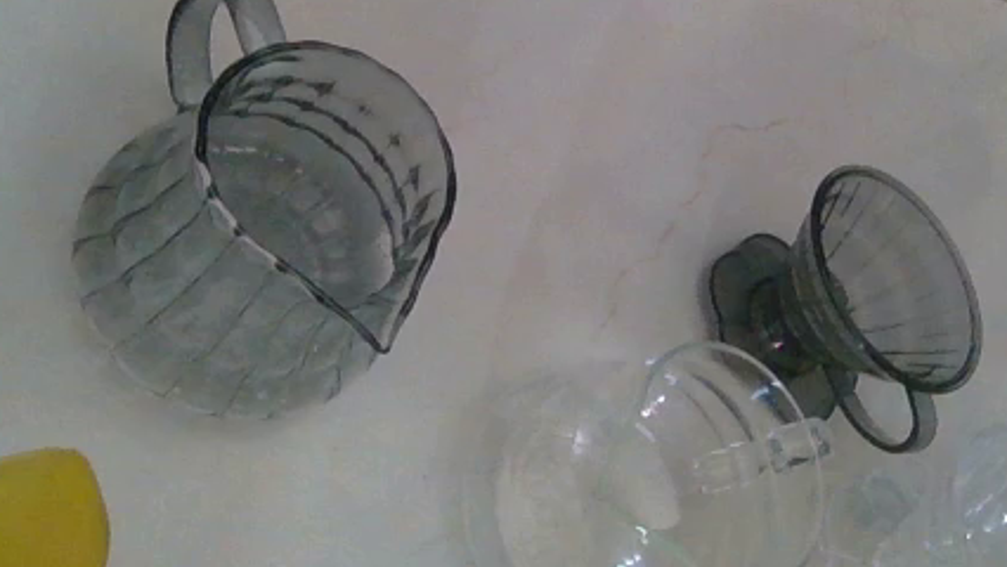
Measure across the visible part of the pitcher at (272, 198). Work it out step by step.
Physical size ≈ 12.0 cm
Edge pixels: (177, 400), (344, 48)
Apparent size = √((344 − 177)² + (400 − 48)²) = 390 px
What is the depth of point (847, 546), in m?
0.429
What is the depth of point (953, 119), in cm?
67.3
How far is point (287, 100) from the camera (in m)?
0.302
